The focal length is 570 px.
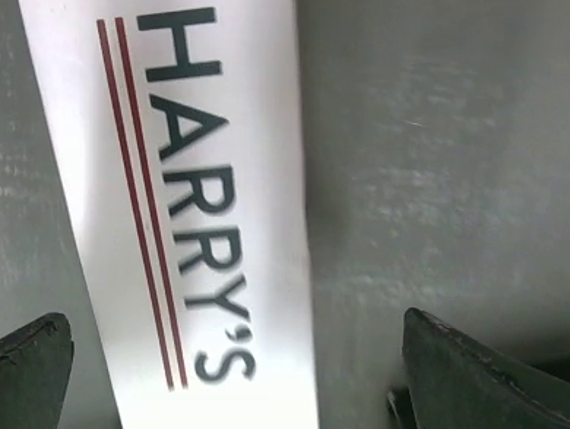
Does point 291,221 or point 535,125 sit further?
point 535,125

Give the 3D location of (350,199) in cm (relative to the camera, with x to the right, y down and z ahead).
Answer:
(1.9, -0.4, 17.3)

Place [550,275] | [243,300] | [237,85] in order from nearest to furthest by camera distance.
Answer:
[237,85]
[243,300]
[550,275]

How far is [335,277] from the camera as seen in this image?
0.599 ft

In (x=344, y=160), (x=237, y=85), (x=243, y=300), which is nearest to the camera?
(x=237, y=85)

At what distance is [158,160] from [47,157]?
49 millimetres

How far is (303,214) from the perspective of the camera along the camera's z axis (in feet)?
0.455

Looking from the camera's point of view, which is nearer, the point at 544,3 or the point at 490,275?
the point at 544,3

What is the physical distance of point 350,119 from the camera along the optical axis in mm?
164

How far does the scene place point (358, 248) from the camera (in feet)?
0.589

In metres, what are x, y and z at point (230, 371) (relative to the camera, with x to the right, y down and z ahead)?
(-0.015, 0.043, 0.153)

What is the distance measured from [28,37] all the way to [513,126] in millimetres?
130

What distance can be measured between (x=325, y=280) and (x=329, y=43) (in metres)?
0.071

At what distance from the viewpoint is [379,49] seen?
0.517 feet

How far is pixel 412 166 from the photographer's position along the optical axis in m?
0.171

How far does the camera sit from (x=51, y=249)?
0.557ft

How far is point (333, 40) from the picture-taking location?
0.510ft

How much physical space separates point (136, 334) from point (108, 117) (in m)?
0.057

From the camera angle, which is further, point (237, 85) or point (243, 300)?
point (243, 300)

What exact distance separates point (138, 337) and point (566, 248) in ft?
0.441

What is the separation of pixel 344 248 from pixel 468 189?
0.132 ft

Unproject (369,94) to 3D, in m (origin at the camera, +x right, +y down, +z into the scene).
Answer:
(0.023, -0.033, 0.162)

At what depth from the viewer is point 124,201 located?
0.434 ft
